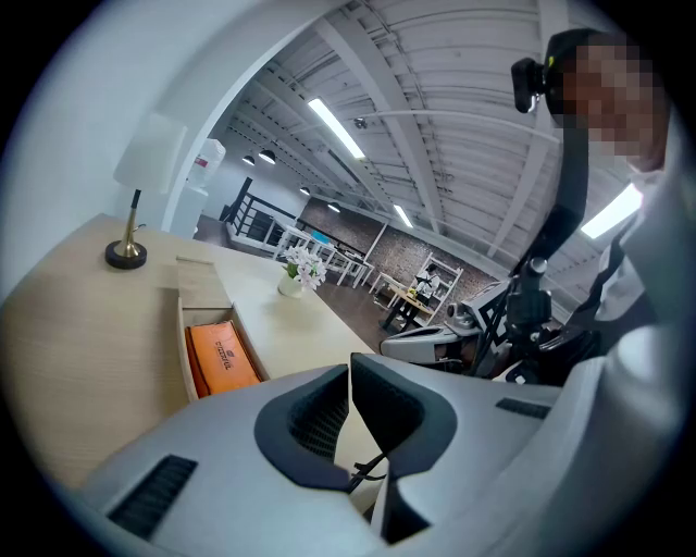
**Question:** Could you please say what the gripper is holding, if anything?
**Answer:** It doesn't appear to be holding anything.

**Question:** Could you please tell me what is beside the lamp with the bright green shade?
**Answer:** The lamp's shade is white, not green.

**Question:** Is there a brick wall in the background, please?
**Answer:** Yes, there is.

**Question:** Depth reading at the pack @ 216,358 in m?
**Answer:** About 0.19 m

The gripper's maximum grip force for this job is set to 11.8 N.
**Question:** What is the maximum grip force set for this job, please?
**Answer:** 11.8 N

